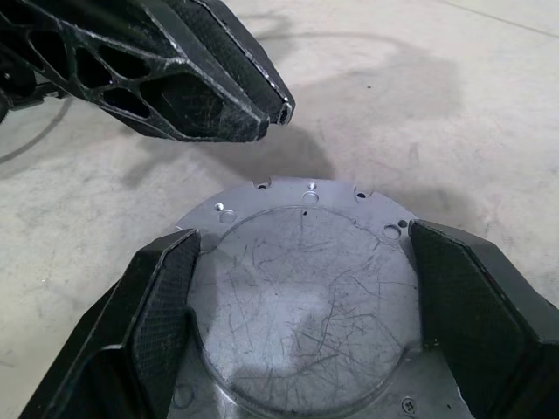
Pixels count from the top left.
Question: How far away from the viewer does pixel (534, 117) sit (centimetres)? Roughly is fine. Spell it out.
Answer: eighteen centimetres

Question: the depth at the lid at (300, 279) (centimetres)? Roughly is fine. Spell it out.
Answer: nine centimetres

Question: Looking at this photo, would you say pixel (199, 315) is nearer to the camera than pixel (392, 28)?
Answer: yes

